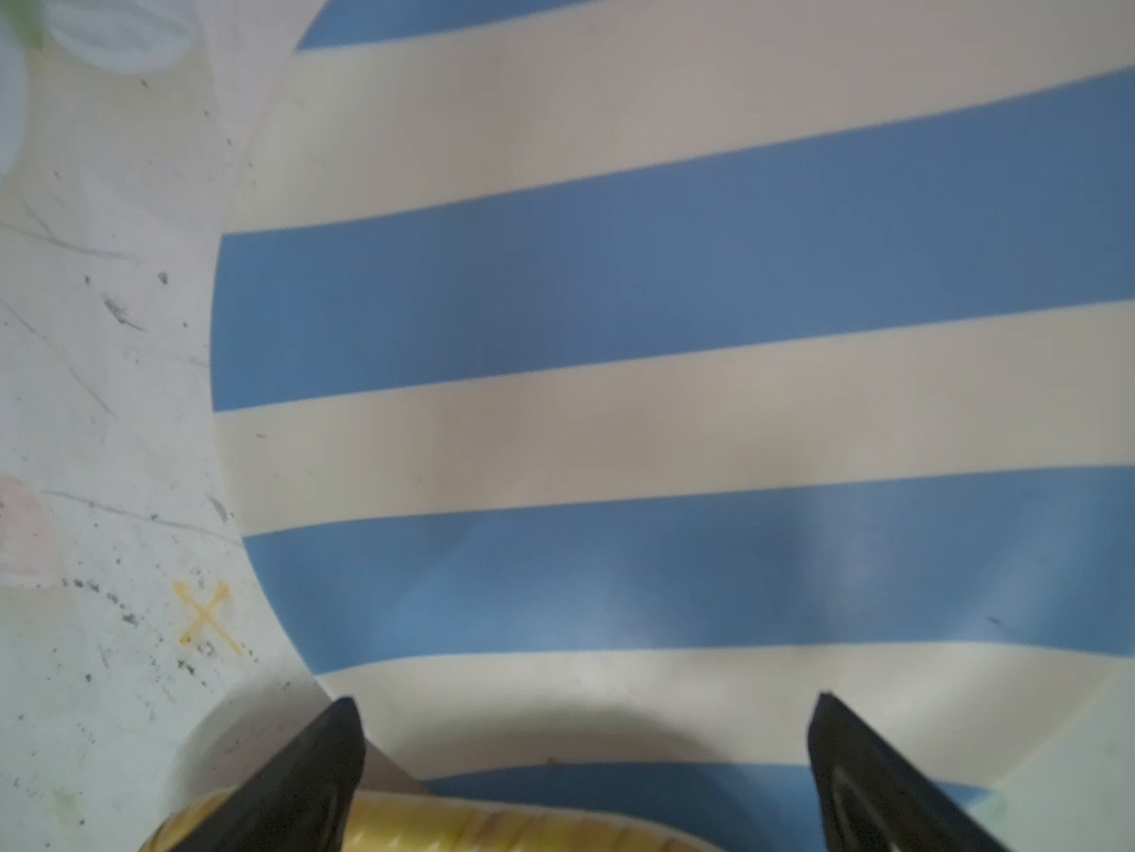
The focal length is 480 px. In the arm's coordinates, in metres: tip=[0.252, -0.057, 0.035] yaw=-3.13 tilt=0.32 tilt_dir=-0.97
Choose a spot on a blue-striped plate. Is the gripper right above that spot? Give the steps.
Blue-striped plate: pixel (728, 295)
Going straight down, the gripper lands at: (598, 643)
Error right in the picture ≈ 0.027 m
Error up in the picture ≈ 0.079 m
Picture right, in the arm's axes = (cos(yaw), sin(yaw)) = (cos(-3.13), sin(-3.13)) = (-1.000, -0.012)
Picture up, in the arm's axes = (-sin(yaw), cos(yaw)) = (0.012, -1.000)
Move = error right × picture right + error up × picture up = 0.027 × (-1.000, -0.012) + 0.079 × (0.012, -1.000) = (-0.026, -0.079) m
New position = tip + move = (0.252, -0.057) + (-0.026, -0.079) = (0.226, -0.136) m
Distance to move = √((-0.026)² + (-0.079)²) = 0.083 m
Lined up (within 0.02 m)? 0.083 ≥ 0.02, so no
